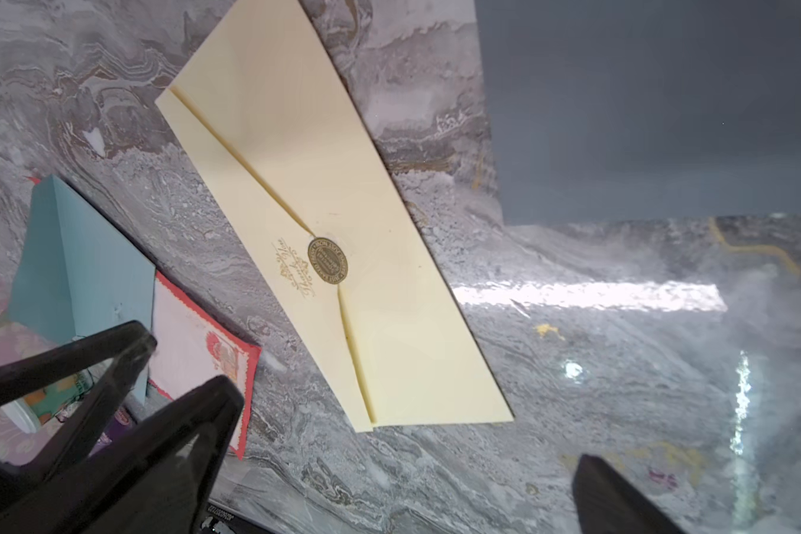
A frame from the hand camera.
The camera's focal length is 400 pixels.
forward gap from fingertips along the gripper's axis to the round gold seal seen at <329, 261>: 12.6 cm
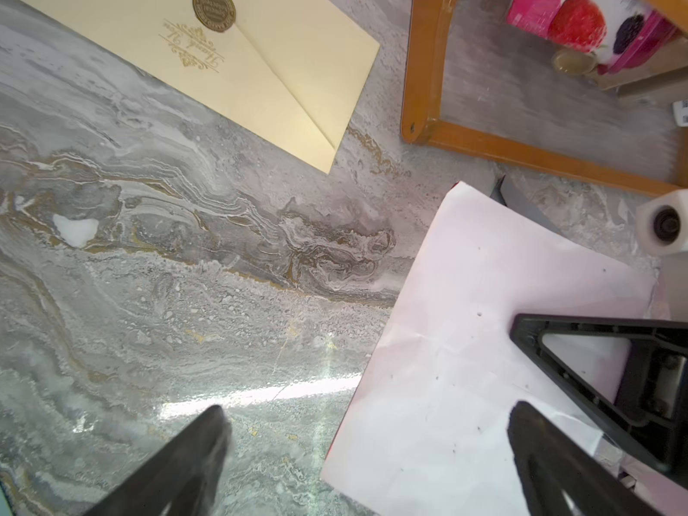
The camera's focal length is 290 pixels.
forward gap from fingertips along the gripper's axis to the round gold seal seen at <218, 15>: 17.2 cm
